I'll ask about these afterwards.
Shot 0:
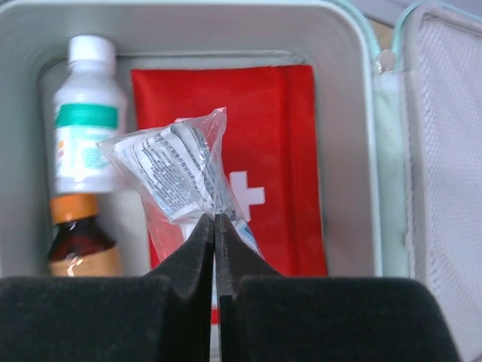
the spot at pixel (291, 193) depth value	24.5 centimetres
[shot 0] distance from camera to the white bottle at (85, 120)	19.1 centimetres
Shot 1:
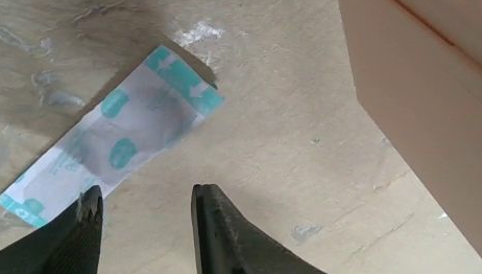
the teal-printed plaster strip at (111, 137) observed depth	15.1 centimetres
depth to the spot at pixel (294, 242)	23.9 centimetres
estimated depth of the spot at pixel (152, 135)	15.7 centimetres
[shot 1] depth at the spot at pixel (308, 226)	23.1 centimetres
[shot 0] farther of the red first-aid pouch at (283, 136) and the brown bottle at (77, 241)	the red first-aid pouch
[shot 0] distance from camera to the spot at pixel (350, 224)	22.7 centimetres
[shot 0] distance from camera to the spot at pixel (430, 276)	19.8 centimetres
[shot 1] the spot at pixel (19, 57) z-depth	12.0 centimetres
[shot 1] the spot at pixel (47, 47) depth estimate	12.1 centimetres
